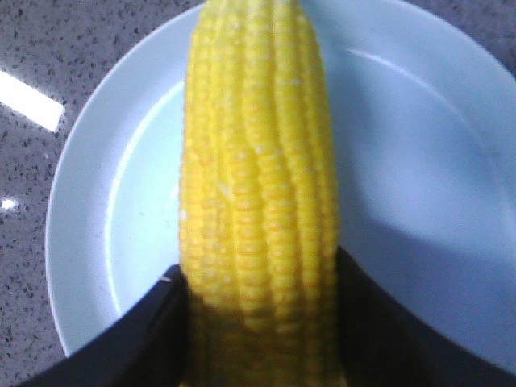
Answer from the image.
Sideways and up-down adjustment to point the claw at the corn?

Left 0.002 m and up 0.024 m

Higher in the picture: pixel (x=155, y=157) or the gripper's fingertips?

Pixel (x=155, y=157)

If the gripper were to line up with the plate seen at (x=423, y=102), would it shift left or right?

Right

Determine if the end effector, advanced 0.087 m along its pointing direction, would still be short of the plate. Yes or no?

No

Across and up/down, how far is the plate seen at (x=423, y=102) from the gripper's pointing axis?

Right 0.054 m and up 0.049 m

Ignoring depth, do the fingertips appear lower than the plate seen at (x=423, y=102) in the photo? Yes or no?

Yes

